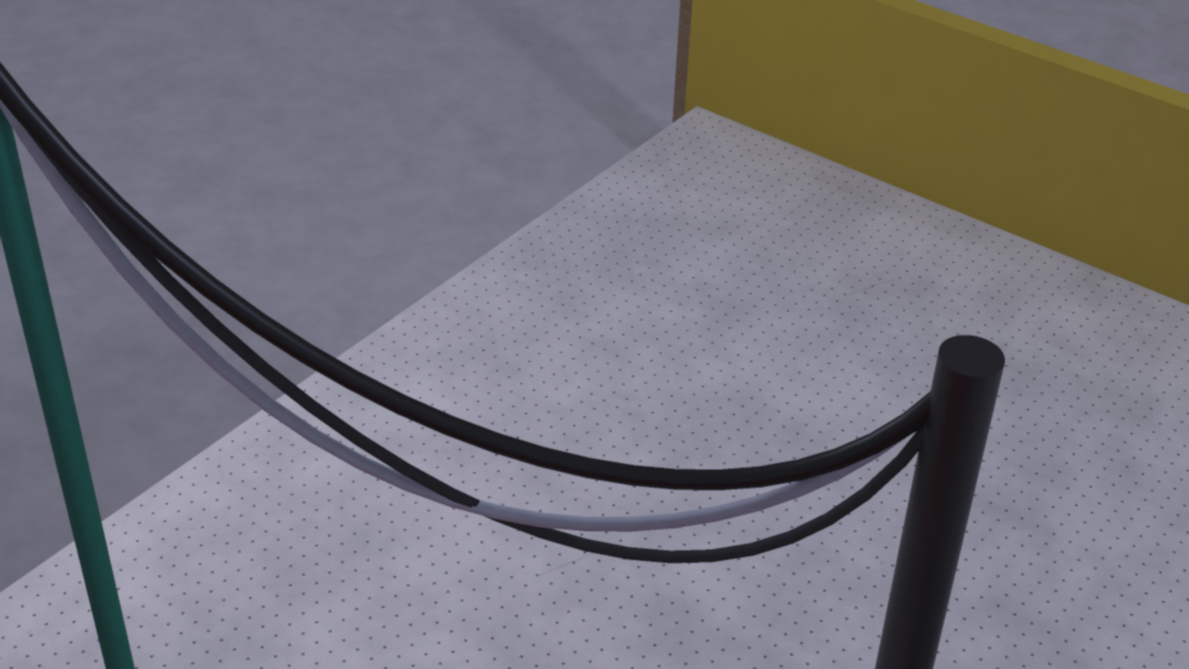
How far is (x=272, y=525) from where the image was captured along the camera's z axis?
3.309 ft

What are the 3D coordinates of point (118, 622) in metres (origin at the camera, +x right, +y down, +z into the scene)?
(-0.224, 0.135, 0.779)

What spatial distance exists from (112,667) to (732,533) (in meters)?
0.385

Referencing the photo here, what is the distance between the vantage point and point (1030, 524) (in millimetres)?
1026

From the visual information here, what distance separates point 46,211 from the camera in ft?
7.927

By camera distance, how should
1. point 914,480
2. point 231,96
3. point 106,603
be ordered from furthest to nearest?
1. point 231,96
2. point 106,603
3. point 914,480

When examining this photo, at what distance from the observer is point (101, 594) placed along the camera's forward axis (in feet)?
2.502

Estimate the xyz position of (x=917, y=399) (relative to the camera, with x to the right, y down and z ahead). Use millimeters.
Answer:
(218, 43, 1116)

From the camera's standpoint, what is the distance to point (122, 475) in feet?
6.530

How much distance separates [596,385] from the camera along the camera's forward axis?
3.671ft

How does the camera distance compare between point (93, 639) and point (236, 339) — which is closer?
point (236, 339)

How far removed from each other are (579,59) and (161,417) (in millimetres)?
1063

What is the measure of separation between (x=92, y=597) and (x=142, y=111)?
6.547 ft

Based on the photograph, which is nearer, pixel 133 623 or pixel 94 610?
pixel 94 610

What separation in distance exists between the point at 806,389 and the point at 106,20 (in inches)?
82.26

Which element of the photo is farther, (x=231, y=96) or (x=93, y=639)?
(x=231, y=96)

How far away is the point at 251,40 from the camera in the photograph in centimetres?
282.7

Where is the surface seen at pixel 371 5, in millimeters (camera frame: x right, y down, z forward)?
(-396, -584, 2937)

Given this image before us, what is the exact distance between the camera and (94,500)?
732 mm

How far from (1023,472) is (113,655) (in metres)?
0.577

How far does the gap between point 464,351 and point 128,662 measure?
0.399 m

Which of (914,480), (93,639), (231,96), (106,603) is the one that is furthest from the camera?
(231,96)

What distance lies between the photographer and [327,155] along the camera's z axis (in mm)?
2551
